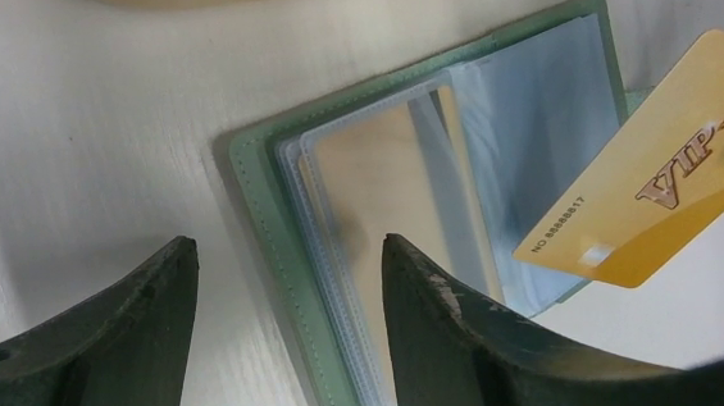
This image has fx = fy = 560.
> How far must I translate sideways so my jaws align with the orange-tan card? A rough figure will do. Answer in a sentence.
It's 11 cm right.
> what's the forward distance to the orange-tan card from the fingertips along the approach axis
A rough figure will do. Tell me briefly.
2 cm or so.
